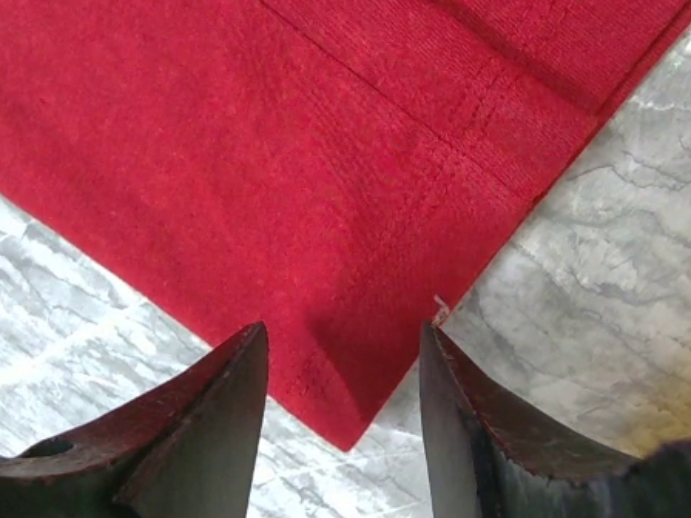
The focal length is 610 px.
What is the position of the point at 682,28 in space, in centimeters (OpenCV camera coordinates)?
(6.5, -4.5, 11.5)

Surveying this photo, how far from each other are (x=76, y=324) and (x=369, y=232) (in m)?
0.119

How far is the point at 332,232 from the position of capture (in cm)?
15.8

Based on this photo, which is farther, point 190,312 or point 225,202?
point 190,312

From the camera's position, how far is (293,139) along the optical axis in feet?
0.498

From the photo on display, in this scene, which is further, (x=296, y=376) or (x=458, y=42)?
(x=296, y=376)

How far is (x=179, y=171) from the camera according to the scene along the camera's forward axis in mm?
167

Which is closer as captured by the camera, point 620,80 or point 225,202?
point 620,80

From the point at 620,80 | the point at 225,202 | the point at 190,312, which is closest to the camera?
the point at 620,80

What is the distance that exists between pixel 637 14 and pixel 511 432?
3.37 inches

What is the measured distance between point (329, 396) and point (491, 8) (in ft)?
0.372

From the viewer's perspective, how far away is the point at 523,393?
0.530 ft

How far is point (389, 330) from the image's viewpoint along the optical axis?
164 millimetres

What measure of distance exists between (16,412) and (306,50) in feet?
0.646

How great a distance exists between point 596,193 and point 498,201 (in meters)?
0.021

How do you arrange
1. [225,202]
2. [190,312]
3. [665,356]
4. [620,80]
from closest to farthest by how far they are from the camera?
[620,80] < [665,356] < [225,202] < [190,312]

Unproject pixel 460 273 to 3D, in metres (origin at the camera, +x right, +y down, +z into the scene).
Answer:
(0.029, 0.004, 0.151)

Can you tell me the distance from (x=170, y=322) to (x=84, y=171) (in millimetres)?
53

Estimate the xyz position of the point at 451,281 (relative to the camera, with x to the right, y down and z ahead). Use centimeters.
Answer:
(2.7, 0.6, 15.3)

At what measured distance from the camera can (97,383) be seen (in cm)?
22.1

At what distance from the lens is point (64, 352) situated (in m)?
0.220

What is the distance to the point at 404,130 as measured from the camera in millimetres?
141

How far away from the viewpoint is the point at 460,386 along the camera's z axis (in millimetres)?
100
